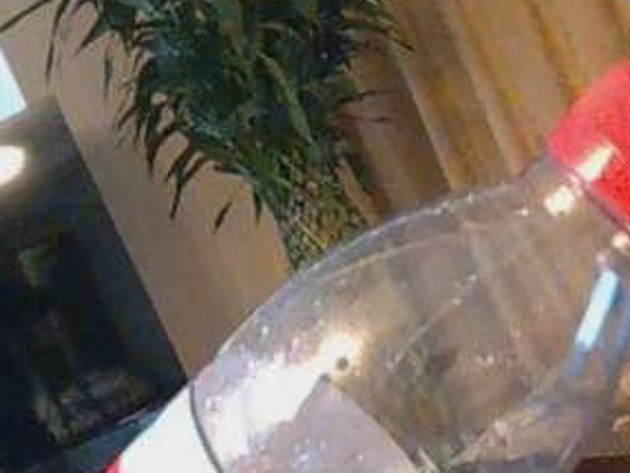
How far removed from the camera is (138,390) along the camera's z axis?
7.955ft

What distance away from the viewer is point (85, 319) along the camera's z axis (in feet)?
7.901

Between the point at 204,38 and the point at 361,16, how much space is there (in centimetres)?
41.8

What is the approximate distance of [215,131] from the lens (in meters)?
2.116

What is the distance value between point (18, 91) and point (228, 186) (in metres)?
0.799

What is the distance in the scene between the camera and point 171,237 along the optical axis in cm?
289.5

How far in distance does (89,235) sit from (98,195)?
117 mm

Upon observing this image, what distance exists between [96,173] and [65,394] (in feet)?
2.518

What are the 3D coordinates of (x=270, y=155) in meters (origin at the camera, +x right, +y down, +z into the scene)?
(-0.113, -0.197, 2.157)

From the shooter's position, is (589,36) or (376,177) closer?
(589,36)

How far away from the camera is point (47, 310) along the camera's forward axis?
239.0 cm

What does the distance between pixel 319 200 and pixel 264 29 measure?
1.399ft

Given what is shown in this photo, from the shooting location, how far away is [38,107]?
244.3 cm

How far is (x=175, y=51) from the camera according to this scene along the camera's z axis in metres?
2.086

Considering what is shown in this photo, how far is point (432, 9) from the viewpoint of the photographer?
2558mm

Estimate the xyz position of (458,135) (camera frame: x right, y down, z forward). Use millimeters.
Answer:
(408, -288, 2626)

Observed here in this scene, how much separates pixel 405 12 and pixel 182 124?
0.764 m

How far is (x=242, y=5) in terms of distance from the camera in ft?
6.693

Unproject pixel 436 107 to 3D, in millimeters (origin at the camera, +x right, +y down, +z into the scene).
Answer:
(347, -375, 2647)

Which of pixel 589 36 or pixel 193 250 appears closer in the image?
pixel 589 36
